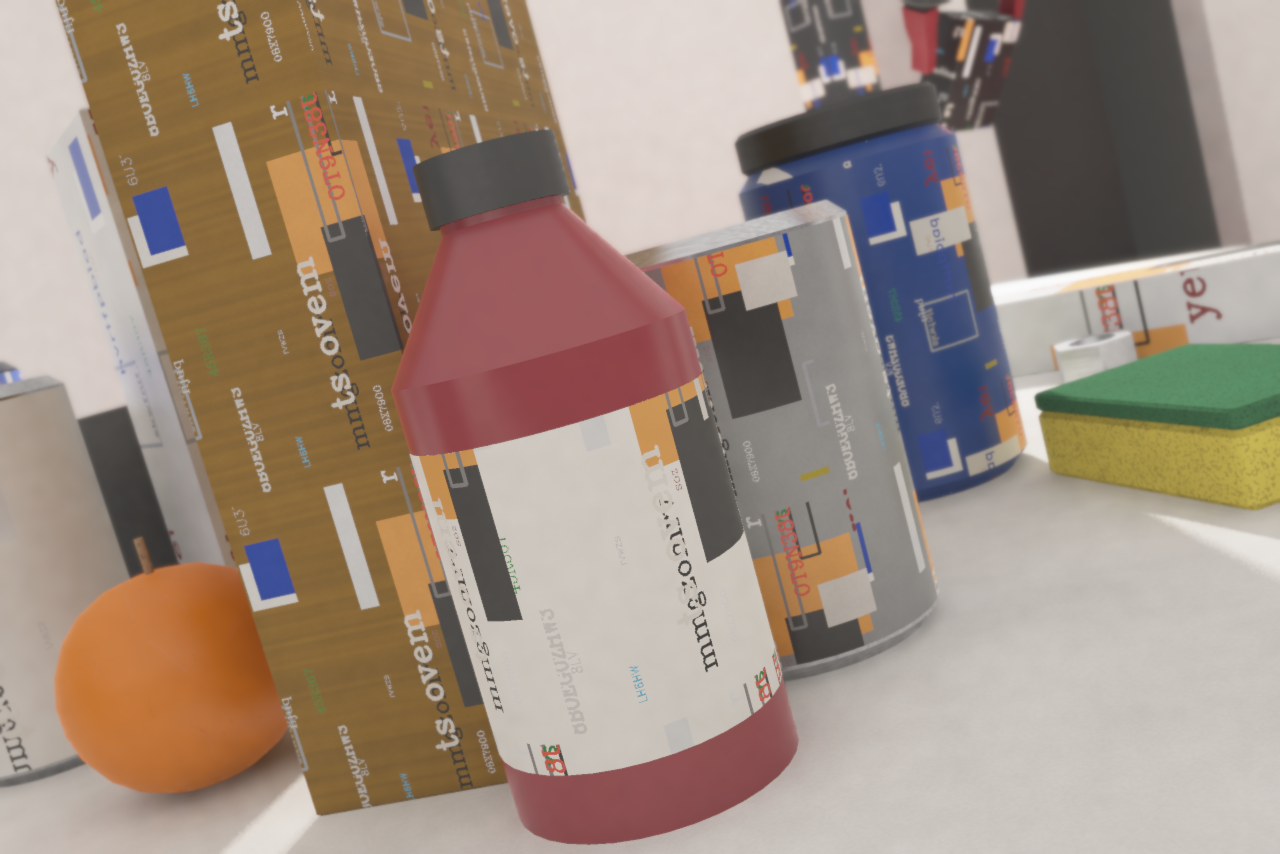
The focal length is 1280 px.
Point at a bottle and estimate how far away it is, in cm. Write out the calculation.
Pixel: (583, 512)
Endpoints: (478, 143), (677, 828)
Apparent span = sqrt((677 - 478)**2 + (828 - 143)**2) = 713 px
Physical span ~ 13.9 cm
Depth = focal length * physical span / apparent span = 1280 * 13.9 / 713 = 25.0 cm
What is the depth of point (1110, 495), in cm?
39.3
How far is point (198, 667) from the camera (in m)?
0.33
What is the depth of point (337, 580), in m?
0.29
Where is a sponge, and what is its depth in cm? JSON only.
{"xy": [1174, 424], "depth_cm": 36.4}
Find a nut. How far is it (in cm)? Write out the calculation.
Pixel: (1094, 354)
Endpoints: (1058, 364), (1132, 340)
Apparent span = sqrt((1132 - 1058)**2 + (364 - 340)**2) = 78 px
Physical span ~ 3.3 cm
Depth = focal length * physical span / apparent span = 1280 * 3.3 / 78 = 54.2 cm
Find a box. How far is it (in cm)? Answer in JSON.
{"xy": [971, 66], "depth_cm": 92.2}
